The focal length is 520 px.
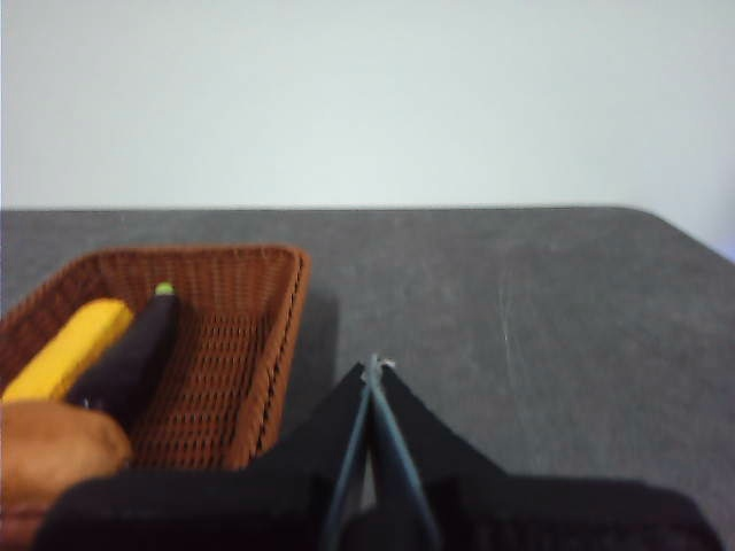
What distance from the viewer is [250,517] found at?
5.2 cm

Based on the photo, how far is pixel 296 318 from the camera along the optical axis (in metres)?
0.36

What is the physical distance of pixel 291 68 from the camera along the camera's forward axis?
67.3 centimetres

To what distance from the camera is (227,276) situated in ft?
1.45

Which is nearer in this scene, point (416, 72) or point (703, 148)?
point (416, 72)

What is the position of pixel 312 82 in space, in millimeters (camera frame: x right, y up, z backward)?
(-84, 252, -681)

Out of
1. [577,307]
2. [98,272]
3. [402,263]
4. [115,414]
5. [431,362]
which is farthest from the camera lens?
[402,263]

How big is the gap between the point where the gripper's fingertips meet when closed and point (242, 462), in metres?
0.16

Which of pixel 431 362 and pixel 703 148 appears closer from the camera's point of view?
pixel 431 362

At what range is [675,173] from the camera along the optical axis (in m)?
0.76

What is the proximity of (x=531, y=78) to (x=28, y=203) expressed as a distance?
0.72m

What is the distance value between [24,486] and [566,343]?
37.0 cm

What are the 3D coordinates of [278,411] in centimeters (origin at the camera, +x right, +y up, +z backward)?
(-5.3, -7.4, -27.9)

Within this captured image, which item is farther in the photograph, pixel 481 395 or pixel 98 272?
pixel 98 272

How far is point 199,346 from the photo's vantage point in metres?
0.41

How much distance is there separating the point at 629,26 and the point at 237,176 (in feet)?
1.82

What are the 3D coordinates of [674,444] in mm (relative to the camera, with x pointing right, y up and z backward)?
(185, -107, -324)

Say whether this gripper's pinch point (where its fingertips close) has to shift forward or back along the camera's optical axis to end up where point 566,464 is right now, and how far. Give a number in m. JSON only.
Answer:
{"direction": "forward", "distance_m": 0.176}

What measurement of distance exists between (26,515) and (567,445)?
0.29m

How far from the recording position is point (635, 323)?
45.7 cm

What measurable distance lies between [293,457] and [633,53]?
761 mm

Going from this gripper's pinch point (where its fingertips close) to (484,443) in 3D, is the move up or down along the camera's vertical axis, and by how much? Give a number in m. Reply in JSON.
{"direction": "down", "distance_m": 0.080}

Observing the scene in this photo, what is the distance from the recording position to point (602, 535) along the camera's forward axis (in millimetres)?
53

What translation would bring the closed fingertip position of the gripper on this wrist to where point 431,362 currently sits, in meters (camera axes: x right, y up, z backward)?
(0.042, -0.043, -0.268)

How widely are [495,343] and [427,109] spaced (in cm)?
39.6

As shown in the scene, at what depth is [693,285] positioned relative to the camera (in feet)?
1.72

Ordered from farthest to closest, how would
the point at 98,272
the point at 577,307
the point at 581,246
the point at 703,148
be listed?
the point at 703,148, the point at 581,246, the point at 577,307, the point at 98,272
